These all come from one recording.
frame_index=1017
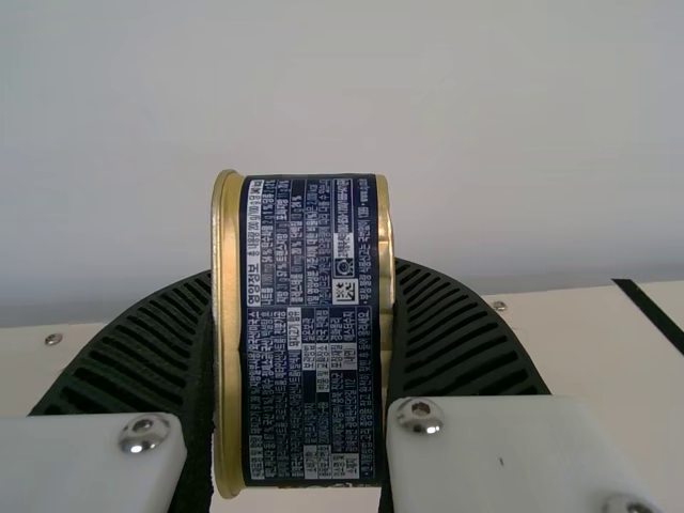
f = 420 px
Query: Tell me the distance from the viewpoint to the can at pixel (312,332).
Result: about 10 cm
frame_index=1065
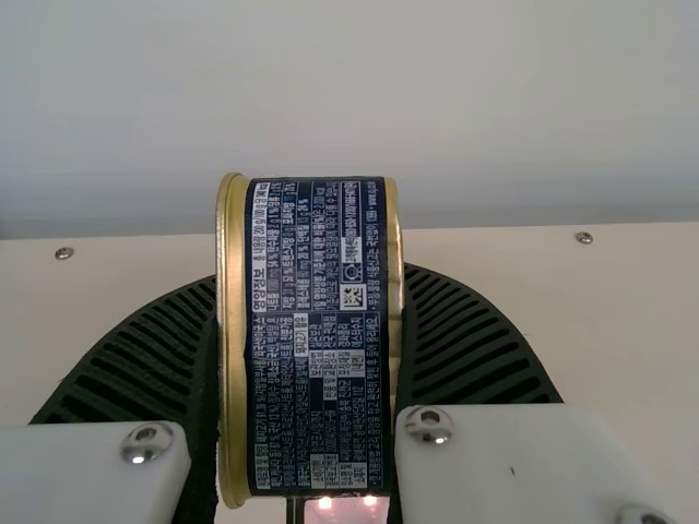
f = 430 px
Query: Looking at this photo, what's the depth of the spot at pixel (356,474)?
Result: about 10 cm
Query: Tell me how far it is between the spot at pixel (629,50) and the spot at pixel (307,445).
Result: about 36 cm
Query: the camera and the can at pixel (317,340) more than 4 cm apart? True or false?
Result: true
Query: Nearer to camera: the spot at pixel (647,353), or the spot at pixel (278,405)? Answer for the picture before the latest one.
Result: the spot at pixel (278,405)
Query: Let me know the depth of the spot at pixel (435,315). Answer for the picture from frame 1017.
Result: about 10 cm
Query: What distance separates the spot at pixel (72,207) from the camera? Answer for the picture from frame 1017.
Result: about 38 cm
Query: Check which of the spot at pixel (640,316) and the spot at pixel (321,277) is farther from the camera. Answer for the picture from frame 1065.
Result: the spot at pixel (640,316)
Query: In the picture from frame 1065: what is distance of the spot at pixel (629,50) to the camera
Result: about 31 cm
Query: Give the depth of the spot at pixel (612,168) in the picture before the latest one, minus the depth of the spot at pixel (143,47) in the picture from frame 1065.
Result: 12 cm
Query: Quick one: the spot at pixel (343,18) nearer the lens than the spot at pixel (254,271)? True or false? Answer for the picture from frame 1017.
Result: false
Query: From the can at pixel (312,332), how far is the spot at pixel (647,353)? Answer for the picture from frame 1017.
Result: about 41 cm
